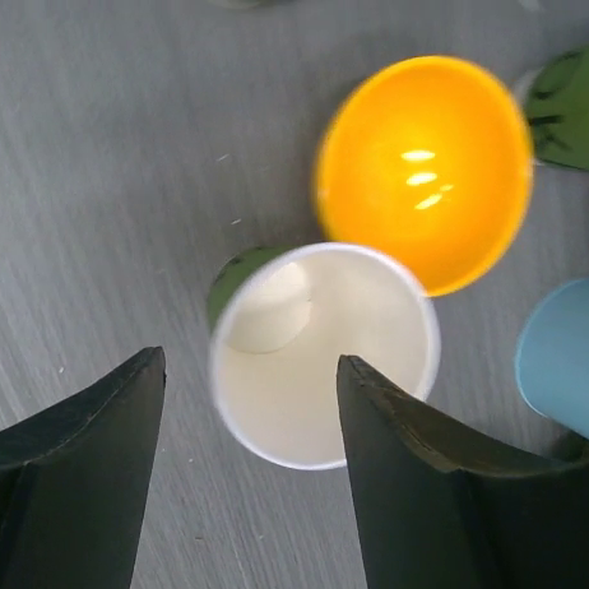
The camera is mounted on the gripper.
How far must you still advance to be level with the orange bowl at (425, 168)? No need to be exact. 0.15 m
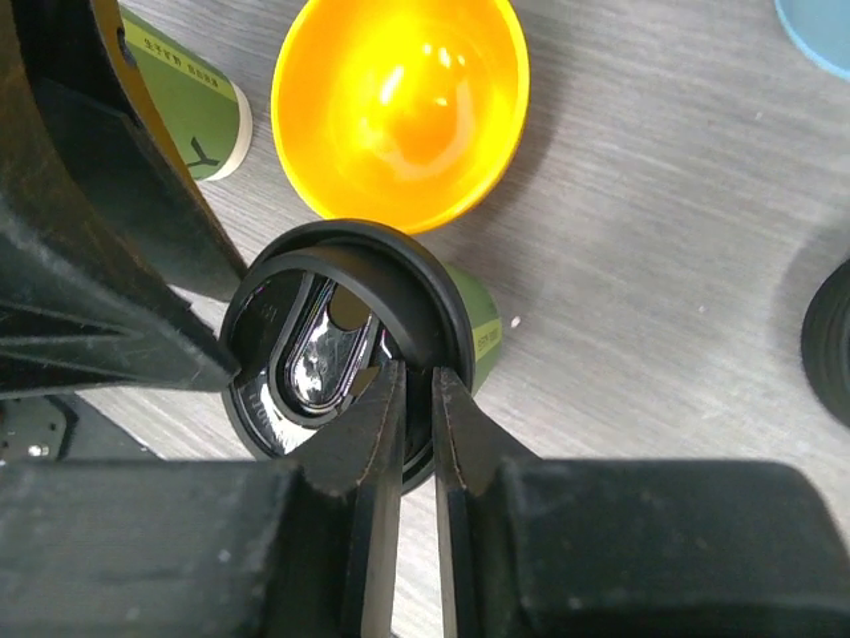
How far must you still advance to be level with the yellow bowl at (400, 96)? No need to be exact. 0.15 m
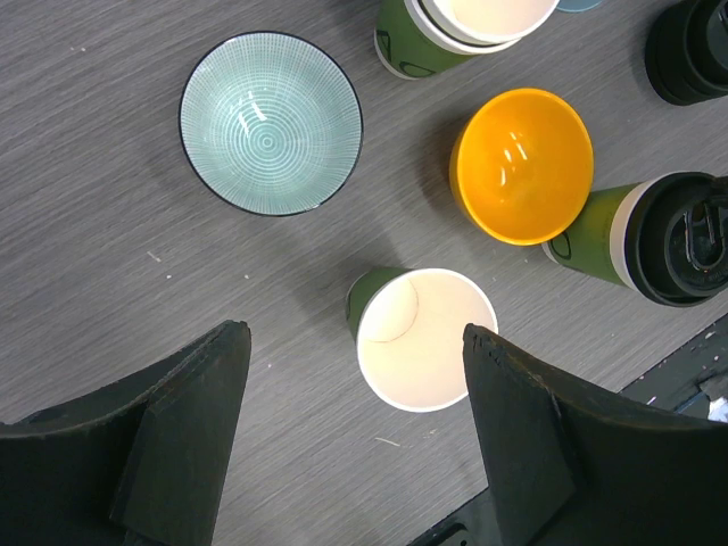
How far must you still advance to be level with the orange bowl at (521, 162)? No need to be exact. 0.22 m
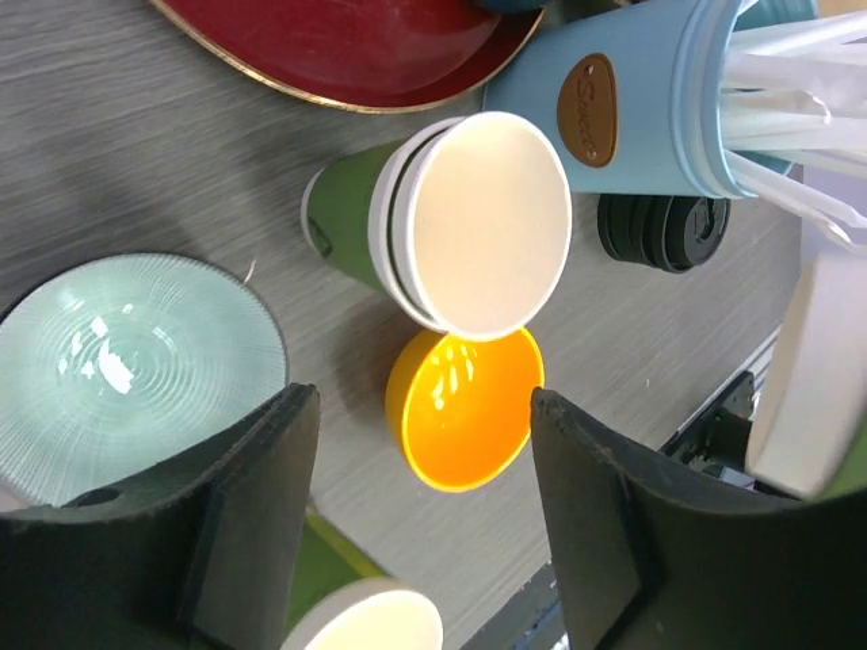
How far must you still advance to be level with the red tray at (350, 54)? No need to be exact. 0.21 m
